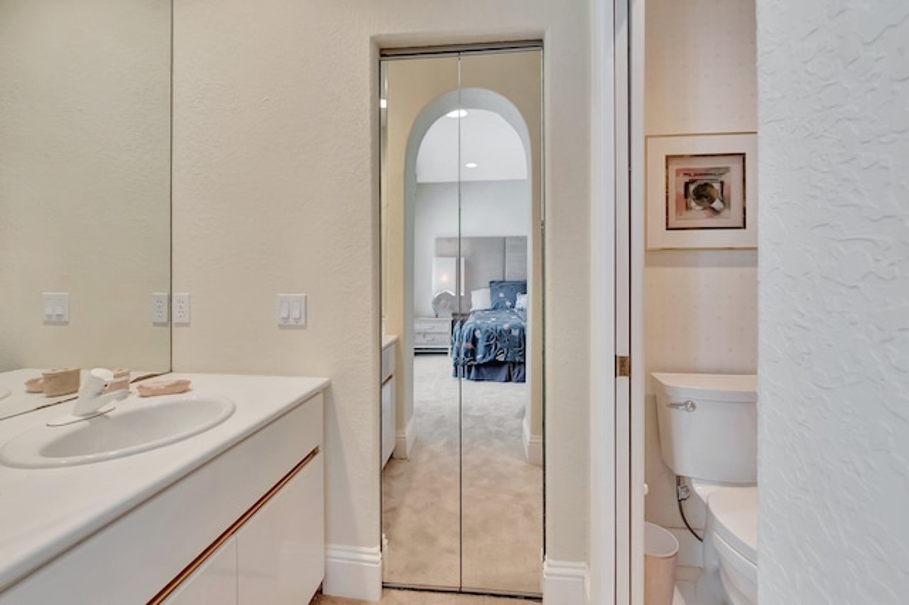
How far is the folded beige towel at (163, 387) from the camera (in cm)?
136.2
